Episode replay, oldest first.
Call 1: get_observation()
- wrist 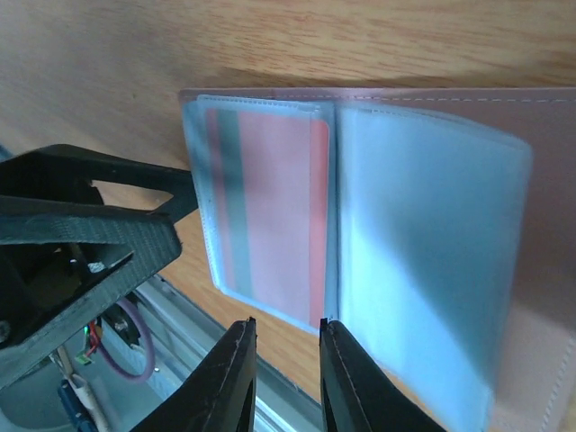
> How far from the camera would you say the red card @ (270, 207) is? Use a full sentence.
The estimated depth of the red card @ (270, 207) from the camera is 134 millimeters.
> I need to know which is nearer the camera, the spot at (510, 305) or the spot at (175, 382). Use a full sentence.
Between the spot at (510, 305) and the spot at (175, 382), the one closer to the camera is the spot at (510, 305).
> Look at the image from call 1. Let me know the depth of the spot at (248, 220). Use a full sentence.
Along the camera's viewing axis, the spot at (248, 220) is 143 millimeters out.
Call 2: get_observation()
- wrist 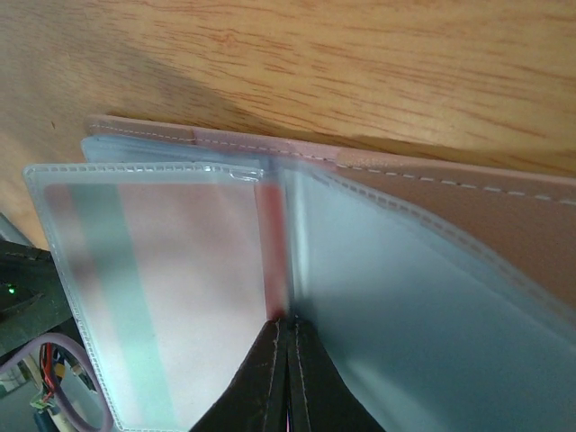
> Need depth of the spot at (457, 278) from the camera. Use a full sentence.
The camera is separated from the spot at (457, 278) by 60 millimeters.
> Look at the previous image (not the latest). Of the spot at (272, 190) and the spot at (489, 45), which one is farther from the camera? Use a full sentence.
Measured from the camera, the farther of the spot at (489, 45) and the spot at (272, 190) is the spot at (272, 190).
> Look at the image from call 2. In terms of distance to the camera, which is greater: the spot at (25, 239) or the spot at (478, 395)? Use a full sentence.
As for the spot at (25, 239) and the spot at (478, 395), the farther away is the spot at (25, 239).
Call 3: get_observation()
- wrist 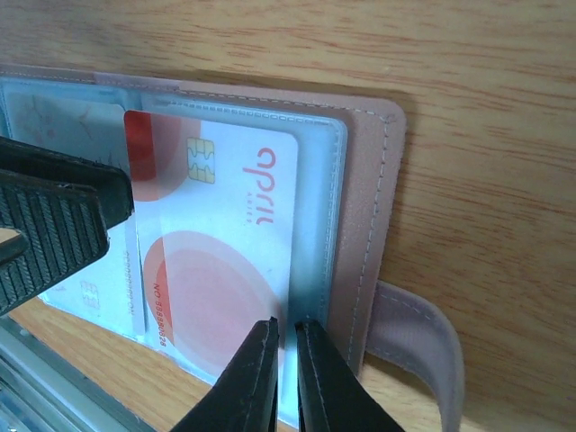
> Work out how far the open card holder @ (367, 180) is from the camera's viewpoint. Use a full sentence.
The open card holder @ (367, 180) has a depth from the camera of 79 millimeters.
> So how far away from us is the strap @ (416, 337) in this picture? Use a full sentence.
Measured from the camera, the strap @ (416, 337) is 82 millimeters away.
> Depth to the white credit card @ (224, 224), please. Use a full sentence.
The image puts the white credit card @ (224, 224) at a depth of 94 millimeters.
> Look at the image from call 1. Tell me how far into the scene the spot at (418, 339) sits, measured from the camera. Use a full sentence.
The estimated depth of the spot at (418, 339) from the camera is 119 millimeters.
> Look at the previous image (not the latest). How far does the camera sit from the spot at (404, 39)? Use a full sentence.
From the lens, the spot at (404, 39) is about 53 millimeters away.
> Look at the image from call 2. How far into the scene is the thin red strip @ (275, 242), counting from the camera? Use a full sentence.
Seen from the camera, the thin red strip @ (275, 242) lies at a depth of 87 millimeters.
